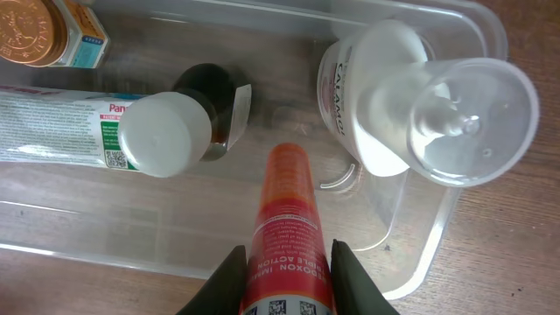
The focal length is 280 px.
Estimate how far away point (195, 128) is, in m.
0.106
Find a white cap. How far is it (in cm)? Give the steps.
Location: (164, 125)
Edges: (127, 157), (202, 108)
Apparent span = √((202 − 127)² + (157 − 108)²) = 90 px
Real span ≈ 3.4 cm
Depth = focal length × real span ÷ apparent span = 280 × 3.4 ÷ 90 = 10.6 cm
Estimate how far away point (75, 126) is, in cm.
18.5
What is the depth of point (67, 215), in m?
0.248
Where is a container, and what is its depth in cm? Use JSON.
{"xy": [125, 219], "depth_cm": 24.7}
